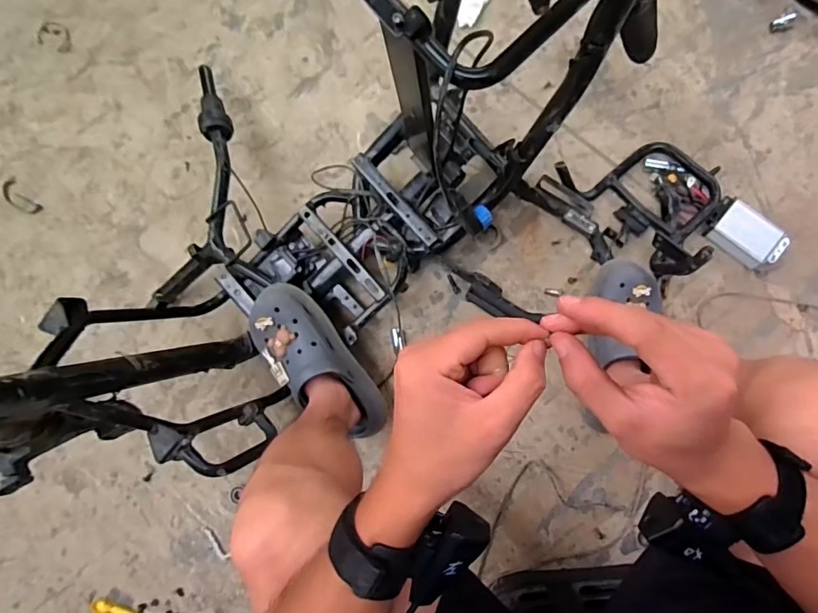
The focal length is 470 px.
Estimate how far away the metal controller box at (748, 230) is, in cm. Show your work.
Edge pixels: (720, 217), (779, 260)
Actual size ≈ 12.4 cm
Size in pixels = √((779 - 720)² + (260 - 217)²) = 73 px
Depth = focal length · actual size / size in pixels = 470 · 12.4 / 73 = 79.8 cm
